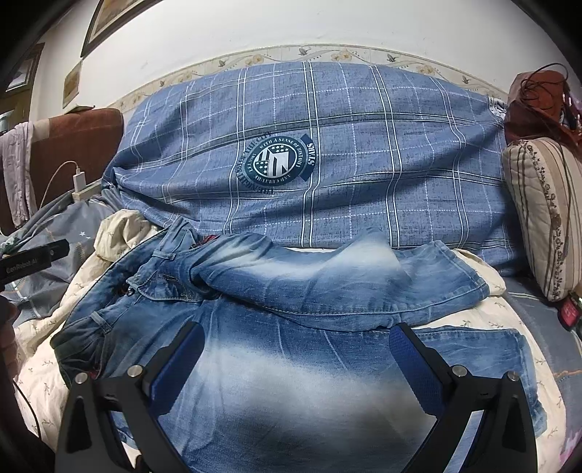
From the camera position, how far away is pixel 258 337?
204 mm

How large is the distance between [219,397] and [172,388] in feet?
0.31

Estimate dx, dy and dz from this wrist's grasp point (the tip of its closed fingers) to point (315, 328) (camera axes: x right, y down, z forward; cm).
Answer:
(2.0, 3.5, 8.5)

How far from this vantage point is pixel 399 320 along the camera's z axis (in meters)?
0.21

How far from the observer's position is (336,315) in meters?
0.21

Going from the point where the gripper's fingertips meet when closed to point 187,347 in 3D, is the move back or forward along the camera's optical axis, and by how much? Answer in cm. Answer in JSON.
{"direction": "back", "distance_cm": 4.1}

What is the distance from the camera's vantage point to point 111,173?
42.7 centimetres

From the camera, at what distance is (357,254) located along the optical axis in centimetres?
25.6

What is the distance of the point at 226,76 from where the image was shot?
410 millimetres

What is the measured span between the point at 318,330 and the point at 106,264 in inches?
16.05

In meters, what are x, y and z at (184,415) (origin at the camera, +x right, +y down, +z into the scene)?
(-0.085, 0.122, 0.124)

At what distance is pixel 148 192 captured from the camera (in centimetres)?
40.8

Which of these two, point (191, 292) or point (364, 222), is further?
point (364, 222)

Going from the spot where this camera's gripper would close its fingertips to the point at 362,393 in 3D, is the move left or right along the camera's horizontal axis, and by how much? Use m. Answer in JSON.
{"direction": "right", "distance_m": 0.053}

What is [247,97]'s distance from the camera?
40.2 centimetres

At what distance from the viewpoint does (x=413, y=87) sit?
1.125ft

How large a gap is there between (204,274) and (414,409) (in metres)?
0.25

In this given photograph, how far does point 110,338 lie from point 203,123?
47.6 cm

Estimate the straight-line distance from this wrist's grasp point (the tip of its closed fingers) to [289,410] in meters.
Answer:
0.08

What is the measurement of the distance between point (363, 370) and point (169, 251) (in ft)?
1.10

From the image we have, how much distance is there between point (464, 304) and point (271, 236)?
1.057 ft

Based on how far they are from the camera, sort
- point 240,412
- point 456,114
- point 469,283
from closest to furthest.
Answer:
point 240,412 < point 469,283 < point 456,114

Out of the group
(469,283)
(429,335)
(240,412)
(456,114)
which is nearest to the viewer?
(240,412)

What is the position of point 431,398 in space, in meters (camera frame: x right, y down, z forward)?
(0.053, 0.055, 0.062)

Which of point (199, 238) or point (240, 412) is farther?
point (199, 238)

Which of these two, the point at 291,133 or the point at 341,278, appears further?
the point at 291,133

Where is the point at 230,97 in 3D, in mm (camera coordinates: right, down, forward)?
(-150, -368, 406)
